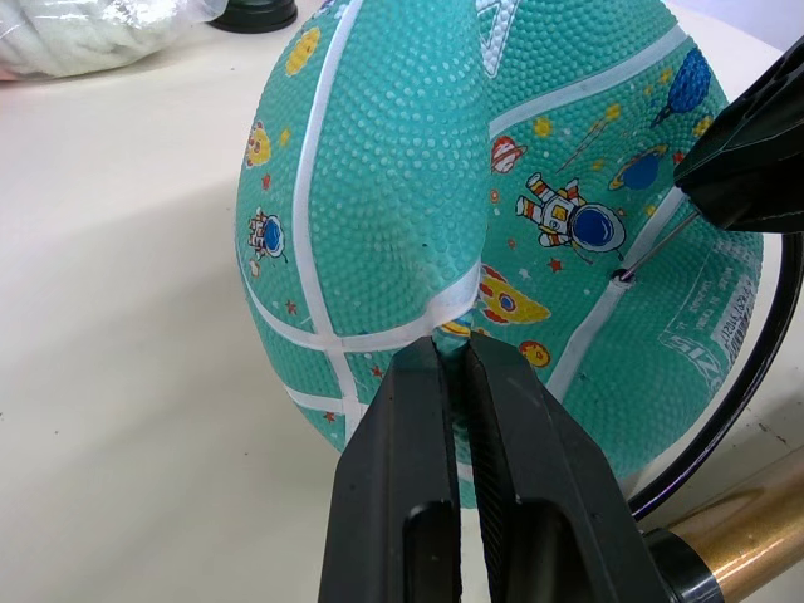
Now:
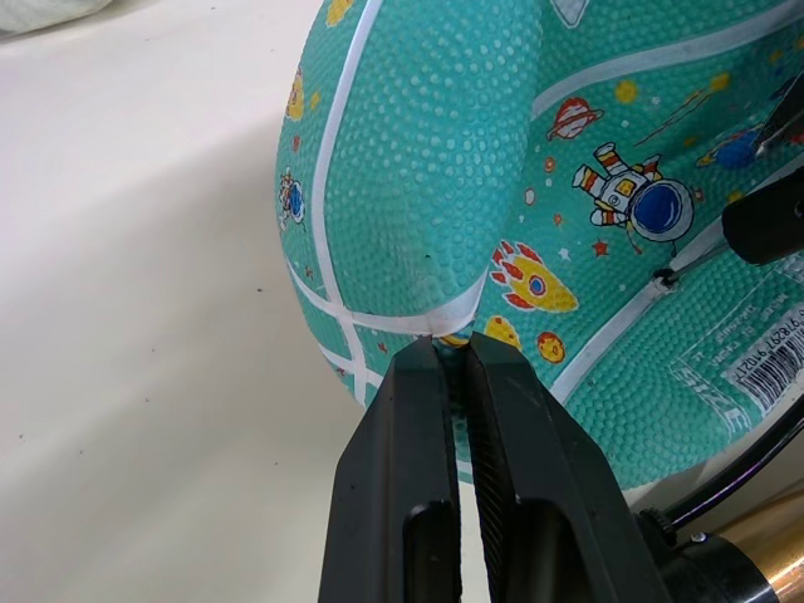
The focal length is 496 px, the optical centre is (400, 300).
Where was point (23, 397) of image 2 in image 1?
out of view
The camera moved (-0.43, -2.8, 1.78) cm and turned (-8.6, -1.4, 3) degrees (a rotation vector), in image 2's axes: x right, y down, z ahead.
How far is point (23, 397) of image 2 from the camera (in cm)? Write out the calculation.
Same point in image 1: out of view, so can't triangulate
Depth by eye ≈ 19.7 cm
